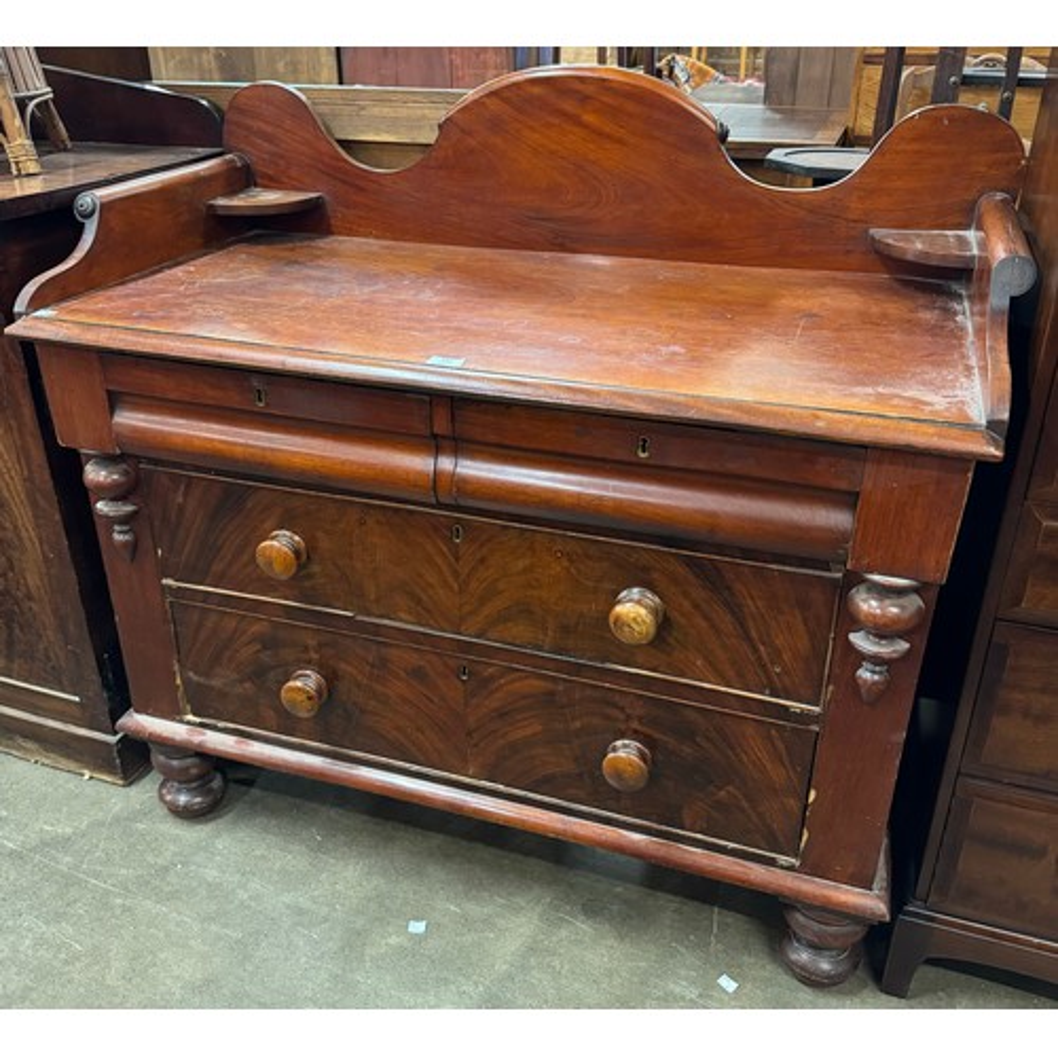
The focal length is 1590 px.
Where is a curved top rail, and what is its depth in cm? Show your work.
Pixel: (625, 176)
Edge pixels: (225, 144), (1018, 189)
Size in the image = √((1018 − 225)² + (189 − 144)²) = 794 px
Physical size ≈ 115.4 cm
Depth = focal length × physical size / size in the image = 1590 × 115.4 / 794 = 231.1 cm
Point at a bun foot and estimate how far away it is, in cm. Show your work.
Pixel: (822, 946)
Edge pixels: (788, 925), (858, 963)
Size in the image = √((858 − 788)² + (963 − 925)²) = 80 px
Physical size ≈ 11.2 cm
Depth = focal length × physical size / size in the image = 1590 × 11.2 / 80 = 222.6 cm
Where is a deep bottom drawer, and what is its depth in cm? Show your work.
Pixel: (504, 724)
Edge pixels: (180, 654), (803, 794)
Size in the image = √((803 − 180)² + (794 − 654)²) = 639 px
Physical size ≈ 90.1 cm
Depth = focal length × physical size / size in the image = 1590 × 90.1 / 639 = 224.2 cm
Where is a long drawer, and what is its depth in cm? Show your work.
Pixel: (508, 585)
Edge pixels: (166, 521), (826, 642)
Size in the image = √((826 − 166)² + (642 − 521)²) = 671 px
Physical size ≈ 89.6 cm
Depth = focal length × physical size / size in the image = 1590 × 89.6 / 671 = 212.3 cm
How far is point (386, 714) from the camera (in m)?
2.316
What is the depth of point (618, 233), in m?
2.354
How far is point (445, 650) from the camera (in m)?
2.222
